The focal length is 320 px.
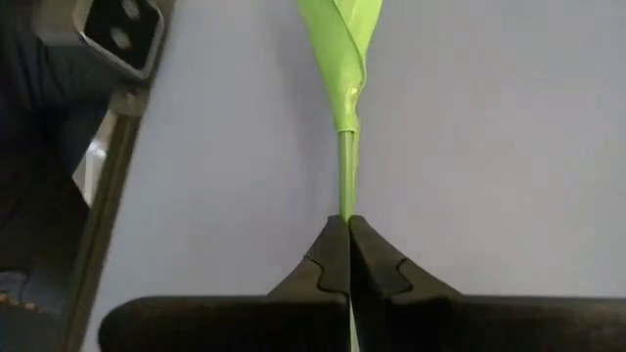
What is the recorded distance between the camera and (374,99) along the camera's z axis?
0.171 meters

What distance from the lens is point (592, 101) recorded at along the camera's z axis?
0.152 meters

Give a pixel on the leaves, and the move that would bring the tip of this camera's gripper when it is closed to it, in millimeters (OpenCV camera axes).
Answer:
(341, 39), offset (-1, -71, 11)

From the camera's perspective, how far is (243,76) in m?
0.187

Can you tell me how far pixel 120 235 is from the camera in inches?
7.32

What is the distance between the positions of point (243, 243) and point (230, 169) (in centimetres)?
4.2

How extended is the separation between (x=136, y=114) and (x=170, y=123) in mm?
24

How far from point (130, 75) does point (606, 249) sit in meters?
0.255

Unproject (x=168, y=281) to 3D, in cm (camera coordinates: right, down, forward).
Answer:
(-8.3, 5.7, 17.6)

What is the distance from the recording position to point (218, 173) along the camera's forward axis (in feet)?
0.593

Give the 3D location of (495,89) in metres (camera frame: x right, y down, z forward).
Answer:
(0.091, -0.046, 0.161)

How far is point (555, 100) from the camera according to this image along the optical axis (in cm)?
15.5

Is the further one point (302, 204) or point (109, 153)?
point (109, 153)

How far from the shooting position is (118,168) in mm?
190

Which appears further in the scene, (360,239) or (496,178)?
(496,178)

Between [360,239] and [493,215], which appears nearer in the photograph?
[360,239]

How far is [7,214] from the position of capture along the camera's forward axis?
43.1cm

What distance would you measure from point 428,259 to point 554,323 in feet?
0.411
